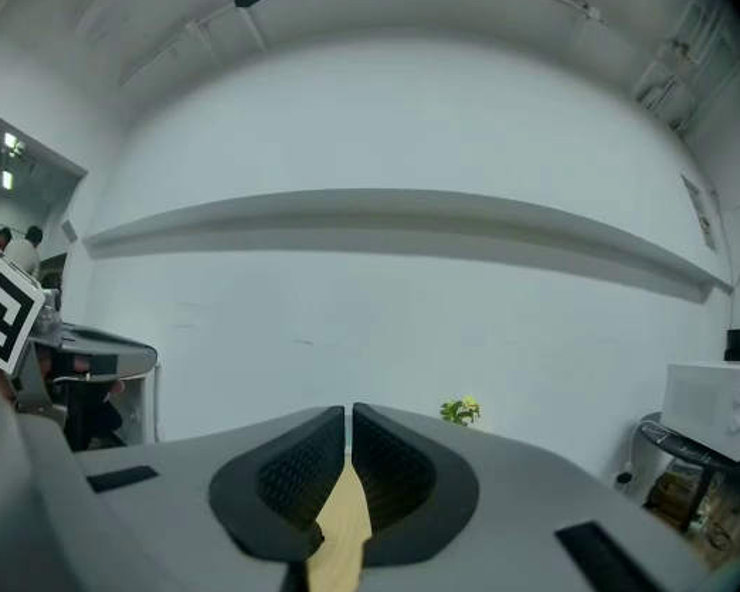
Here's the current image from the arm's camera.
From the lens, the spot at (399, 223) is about 0.765 m away.
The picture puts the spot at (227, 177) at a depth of 0.690 m.
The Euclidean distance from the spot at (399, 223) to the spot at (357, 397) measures 0.632 m.
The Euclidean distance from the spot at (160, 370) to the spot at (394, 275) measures 1.203 m.
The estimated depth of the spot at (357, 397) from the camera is 0.675 m.
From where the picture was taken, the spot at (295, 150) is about 0.679 m away.
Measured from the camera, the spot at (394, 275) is 0.735 m away.
